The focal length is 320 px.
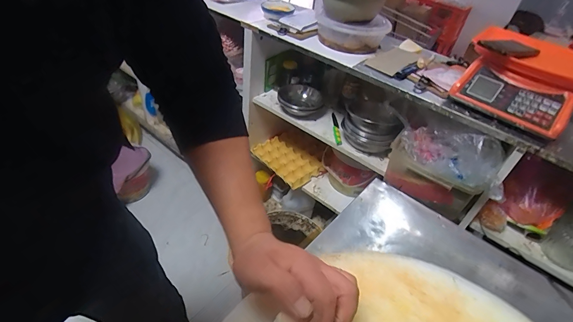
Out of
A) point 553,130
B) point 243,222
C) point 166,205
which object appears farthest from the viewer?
point 166,205

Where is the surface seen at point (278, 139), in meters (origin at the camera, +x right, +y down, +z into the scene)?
(-0.038, -0.098, 1.437)

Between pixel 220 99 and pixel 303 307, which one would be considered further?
pixel 220 99

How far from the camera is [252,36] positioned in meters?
1.104

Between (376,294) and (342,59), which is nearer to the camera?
(376,294)

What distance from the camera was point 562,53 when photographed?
806mm

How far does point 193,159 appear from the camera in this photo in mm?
406

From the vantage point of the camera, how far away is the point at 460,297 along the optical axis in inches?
16.01

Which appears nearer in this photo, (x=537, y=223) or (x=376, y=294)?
(x=376, y=294)

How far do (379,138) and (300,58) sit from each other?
0.506m

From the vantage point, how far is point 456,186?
77.4 cm

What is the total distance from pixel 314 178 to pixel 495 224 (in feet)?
2.178

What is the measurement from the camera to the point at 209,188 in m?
0.394

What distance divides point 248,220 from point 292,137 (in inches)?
44.75

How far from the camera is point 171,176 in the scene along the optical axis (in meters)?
1.667

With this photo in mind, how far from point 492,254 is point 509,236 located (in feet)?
1.198

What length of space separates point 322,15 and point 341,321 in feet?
2.810

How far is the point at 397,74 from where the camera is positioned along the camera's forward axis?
84.9cm

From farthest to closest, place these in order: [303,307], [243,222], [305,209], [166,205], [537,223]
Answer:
1. [166,205]
2. [305,209]
3. [537,223]
4. [243,222]
5. [303,307]

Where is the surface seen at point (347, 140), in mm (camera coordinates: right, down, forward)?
(206, -69, 1065)

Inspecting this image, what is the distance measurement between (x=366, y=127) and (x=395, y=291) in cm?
61.9

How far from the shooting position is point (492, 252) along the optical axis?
1.907 feet

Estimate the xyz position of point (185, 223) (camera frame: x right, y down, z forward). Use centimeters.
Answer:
(-47.4, 29.3, 149.1)
